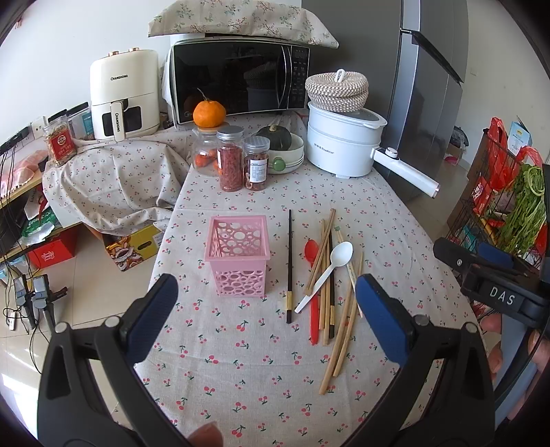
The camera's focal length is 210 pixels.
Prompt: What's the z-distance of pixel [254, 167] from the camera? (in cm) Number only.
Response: 46.2

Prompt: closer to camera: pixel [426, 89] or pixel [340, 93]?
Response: pixel [340, 93]

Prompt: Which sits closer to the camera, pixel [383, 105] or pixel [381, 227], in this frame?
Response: pixel [381, 227]

